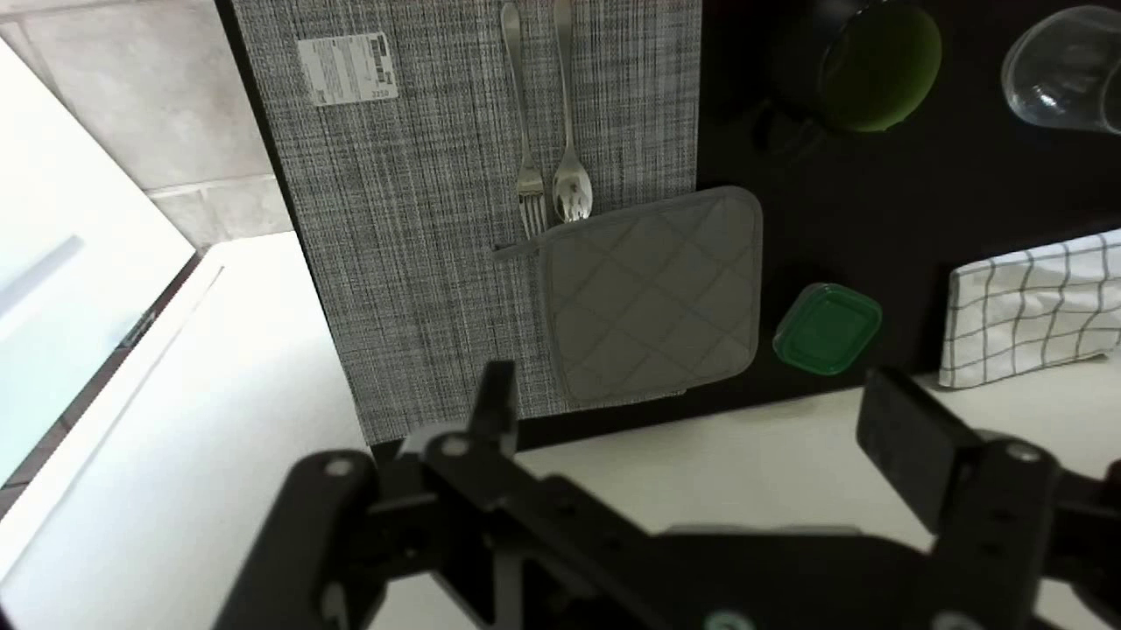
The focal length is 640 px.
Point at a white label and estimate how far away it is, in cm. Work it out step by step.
Position in the image: (348, 64)
Edges: (304, 73), (392, 64)
Apparent size = sqrt((392 - 304)^2 + (73 - 64)^2) = 88 px
Actual size ≈ 6.2 cm
Depth = focal length * actual size / apparent size = 640 * 6.2 / 88 = 45.1 cm
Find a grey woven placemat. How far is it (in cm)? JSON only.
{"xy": [398, 164], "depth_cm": 50.3}
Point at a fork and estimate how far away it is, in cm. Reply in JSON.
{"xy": [531, 185], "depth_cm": 52.5}
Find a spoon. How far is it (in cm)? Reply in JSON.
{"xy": [570, 180], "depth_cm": 52.7}
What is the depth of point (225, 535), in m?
0.636
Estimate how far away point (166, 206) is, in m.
1.206
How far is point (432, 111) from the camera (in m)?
0.488
